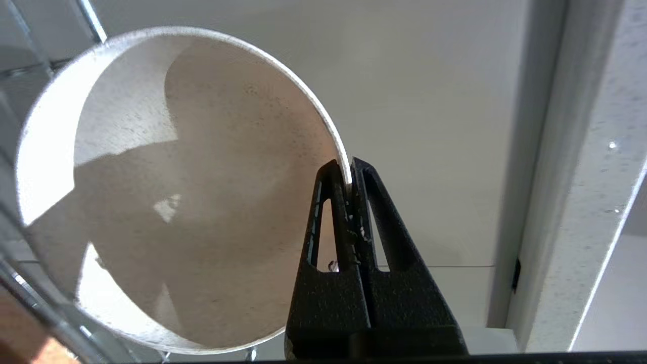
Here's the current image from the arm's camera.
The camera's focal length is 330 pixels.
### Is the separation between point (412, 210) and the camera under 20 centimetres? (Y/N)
N

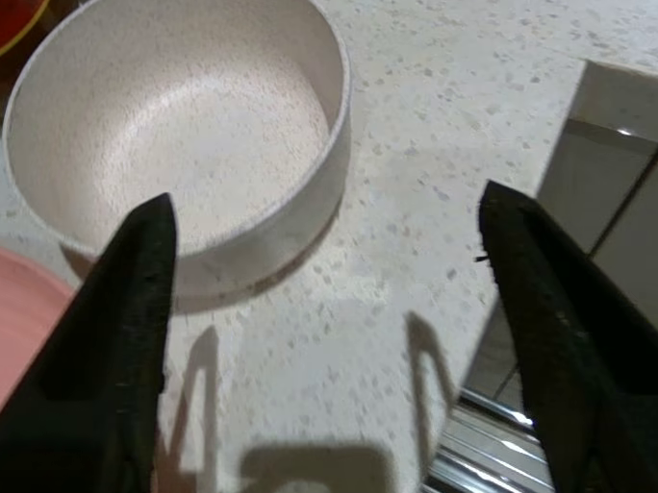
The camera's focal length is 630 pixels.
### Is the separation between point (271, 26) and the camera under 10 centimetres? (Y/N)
N

